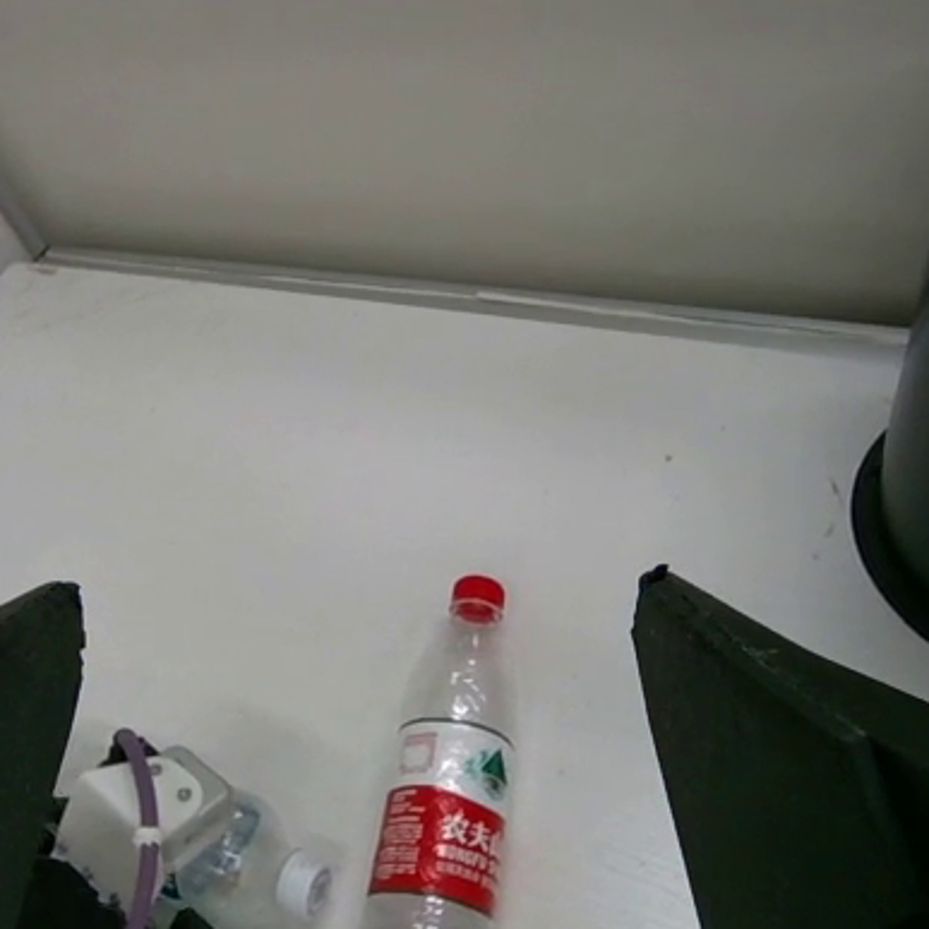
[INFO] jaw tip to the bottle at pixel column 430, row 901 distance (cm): 34.7
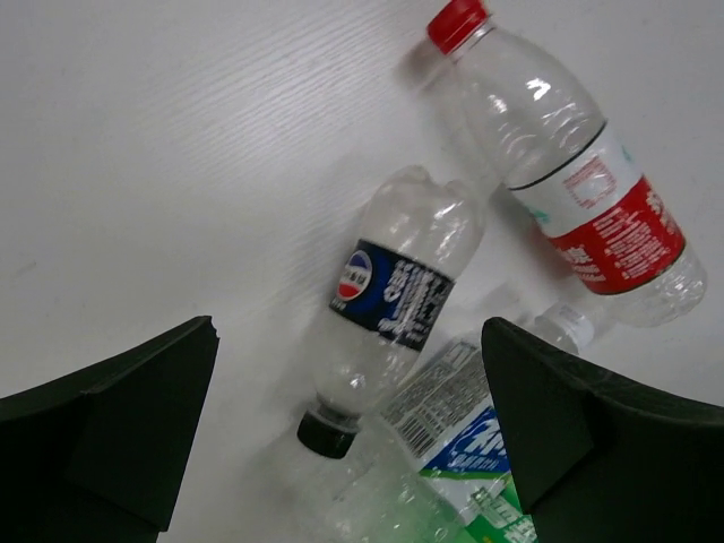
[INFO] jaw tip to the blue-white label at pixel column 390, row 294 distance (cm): 6.5
